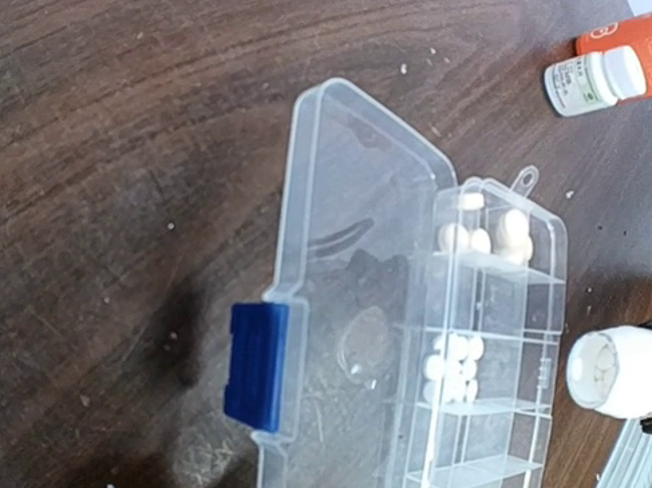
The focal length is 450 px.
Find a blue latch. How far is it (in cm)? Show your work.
Pixel: (260, 324)
Edge pixels: (250, 425), (260, 303)
Size in the image = √((260 − 250)² + (425 − 303)²) = 122 px
True size ≈ 2.4 cm
Distance = focal length × true size / size in the image = 450 × 2.4 / 122 = 8.9 cm
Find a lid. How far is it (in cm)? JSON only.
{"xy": [623, 68], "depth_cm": 16.0}
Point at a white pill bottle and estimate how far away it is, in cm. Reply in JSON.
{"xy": [628, 371], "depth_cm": 11.6}
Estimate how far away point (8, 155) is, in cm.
8.1
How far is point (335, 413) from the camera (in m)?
0.127
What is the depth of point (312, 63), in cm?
12.2
